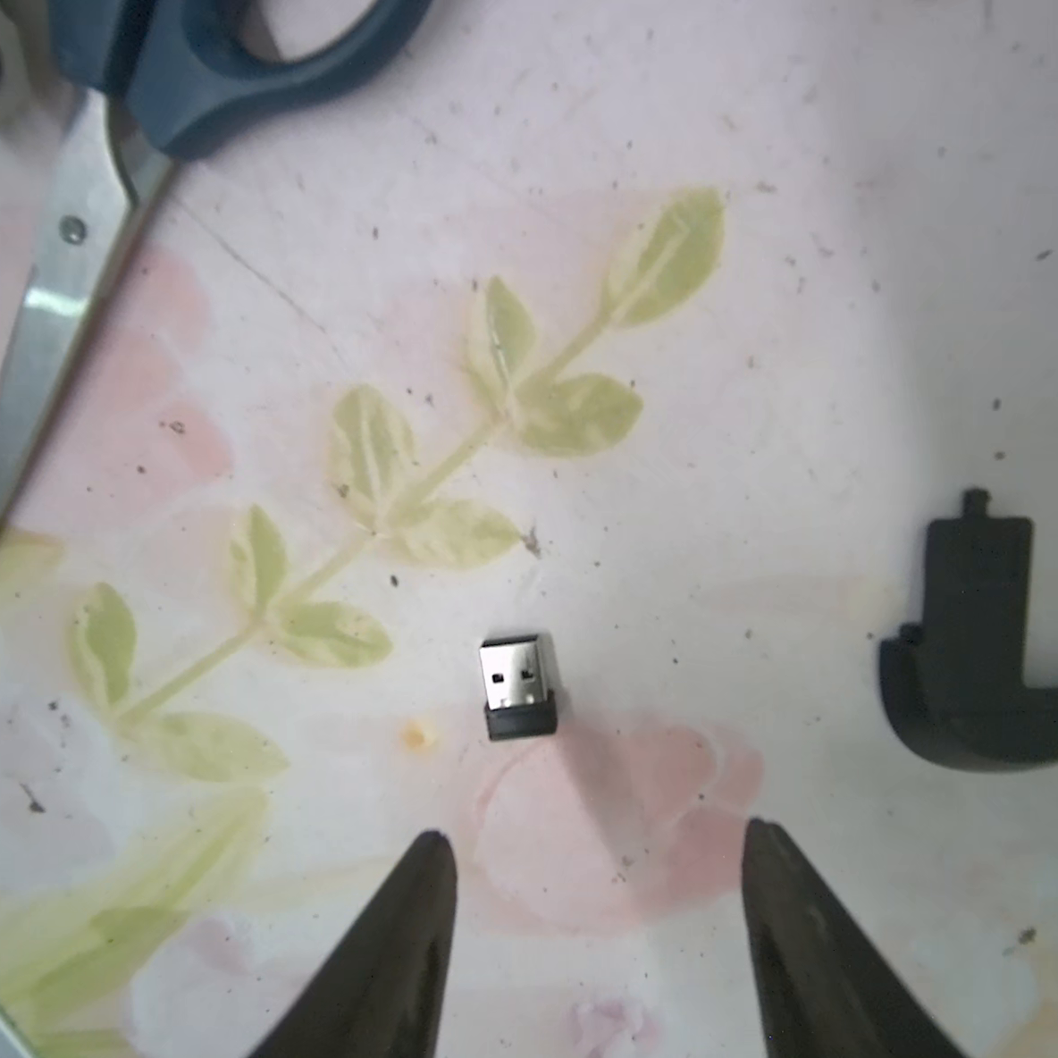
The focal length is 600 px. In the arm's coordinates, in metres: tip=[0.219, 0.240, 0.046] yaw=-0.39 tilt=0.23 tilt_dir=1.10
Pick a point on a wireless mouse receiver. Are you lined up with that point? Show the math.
Wireless mouse receiver: at (519, 684)
Where the gripper would land: (594, 730)
Gap right in the picture ~ -0.016 m
Gap up in the picture ~ 0.012 m
Picture right, in the arm's axes = (cos(yaw), sin(yaw)) = (cos(-0.39), sin(-0.39)) = (0.925, -0.380)
Picture up, in the arm's axes = (-sin(yaw), cos(yaw)) = (0.380, 0.925)
Move = gap right * picture right + gap up * picture up = -0.016 * (0.925, -0.380) + 0.012 * (0.380, 0.925) = (-0.010, 0.017) m
Target = tip + move = (0.219, 0.240) + (-0.010, 0.017) = (0.209, 0.257) m
Length of the move = sqrt((-0.010)**2 + 0.017**2) = 0.01972 m
Lined up (within 0.02 m)? 0.01972 < 0.02, so yes
